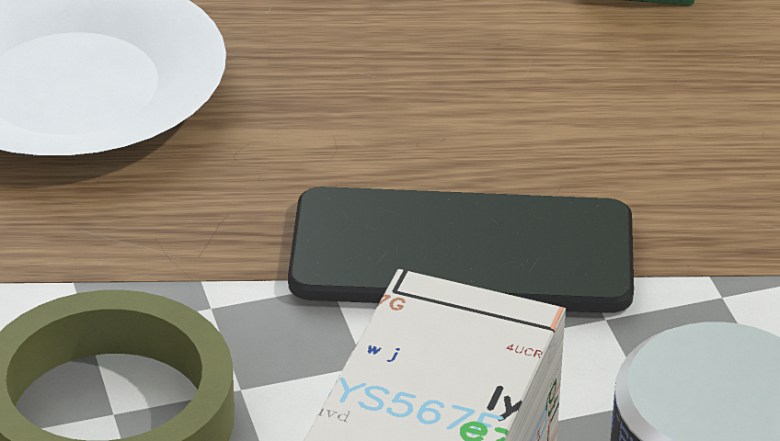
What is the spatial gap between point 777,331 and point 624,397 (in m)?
0.207

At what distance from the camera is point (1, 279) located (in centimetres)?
107.0

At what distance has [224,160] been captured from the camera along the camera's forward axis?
113.5 centimetres

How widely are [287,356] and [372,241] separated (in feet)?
0.237

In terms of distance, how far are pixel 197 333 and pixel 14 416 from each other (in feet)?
0.270

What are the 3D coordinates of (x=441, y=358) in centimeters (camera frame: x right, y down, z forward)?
(1.8, 4.9, 89.7)

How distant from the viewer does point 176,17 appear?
1197mm

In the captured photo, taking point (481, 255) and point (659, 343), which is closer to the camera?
point (659, 343)

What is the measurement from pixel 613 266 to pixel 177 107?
215 millimetres

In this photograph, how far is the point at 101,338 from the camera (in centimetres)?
102.9

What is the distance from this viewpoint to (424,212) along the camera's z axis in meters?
1.093

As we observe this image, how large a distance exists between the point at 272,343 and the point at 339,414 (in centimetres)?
17.0

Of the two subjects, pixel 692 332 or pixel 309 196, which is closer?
pixel 692 332

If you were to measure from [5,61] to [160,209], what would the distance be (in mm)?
132

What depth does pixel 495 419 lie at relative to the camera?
2.864 ft

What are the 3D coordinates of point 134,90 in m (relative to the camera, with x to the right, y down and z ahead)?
(-0.117, -0.060, 1.168)

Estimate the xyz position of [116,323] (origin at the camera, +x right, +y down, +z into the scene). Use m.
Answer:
(-0.110, 0.042, 1.025)

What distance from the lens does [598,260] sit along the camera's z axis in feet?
3.508

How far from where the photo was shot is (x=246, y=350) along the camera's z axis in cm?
103.7

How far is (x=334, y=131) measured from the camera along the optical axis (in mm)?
1152

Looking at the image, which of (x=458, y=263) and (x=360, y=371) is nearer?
(x=360, y=371)
